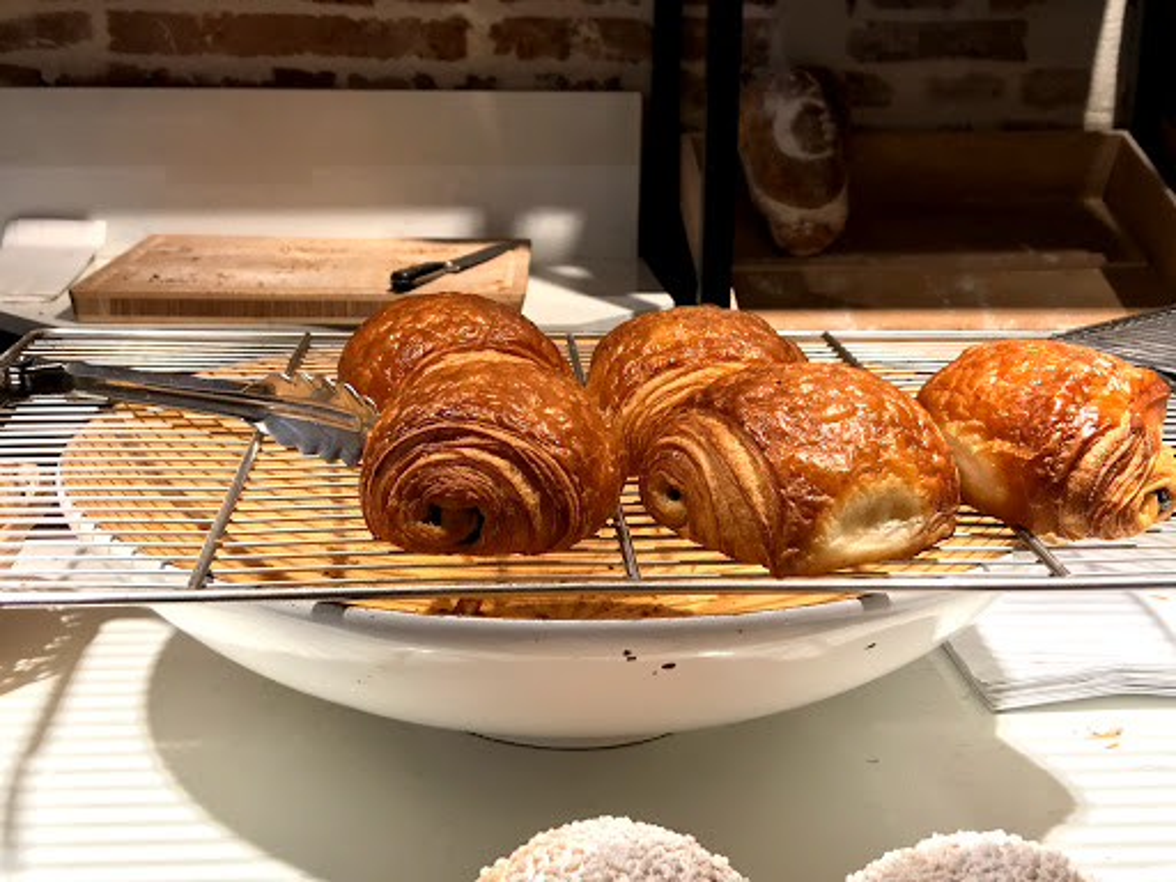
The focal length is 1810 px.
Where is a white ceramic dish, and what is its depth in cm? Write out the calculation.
Position in the image: (554, 658)
Edge pixels: (86, 547), (968, 623)
Size in the image = sqrt((968 - 86)**2 + (623 - 547)**2) = 885 px
Physical size ~ 39.3 cm
Depth = focal length * physical size / size in the image = 1810 * 39.3 / 885 = 80.4 cm
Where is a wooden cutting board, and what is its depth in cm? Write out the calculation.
Position in the image: (281, 281)
Edge pixels: (74, 290), (529, 267)
Size in the image = sqrt((529 - 74)**2 + (290 - 267)**2) = 456 px
Physical size ~ 34.3 cm
Depth = focal length * physical size / size in the image = 1810 * 34.3 / 456 = 136.1 cm
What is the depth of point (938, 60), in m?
1.570
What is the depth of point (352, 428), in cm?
88.2
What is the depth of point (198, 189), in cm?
153.6
